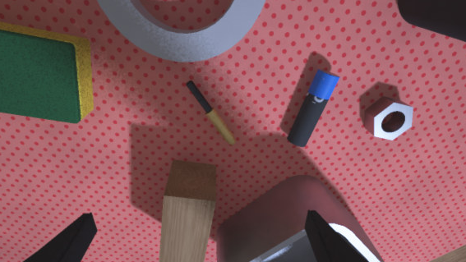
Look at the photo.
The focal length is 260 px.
[INFO] delta to the plug near <212, 114> (gripper frame): right by 0.2 centimeters, up by 0.7 centimeters, forward by 11.8 centimeters
[INFO] up/down move to align with the battery near <312, 107> (tool frame): up by 1.5 centimeters
[INFO] fingertip plane to the block near <187, 215>: 7.4 centimeters
[INFO] fingertips to the roll of tape near <159, 36>: 12.7 centimeters
[INFO] finger-to-sponge near <26, 71> gap: 16.1 centimeters
[INFO] remaining end effector advance to the nut near <394, 123>: 12.4 centimeters
[INFO] tool-frame up/down offset to the spot at <195, 50>: up by 6.0 centimeters
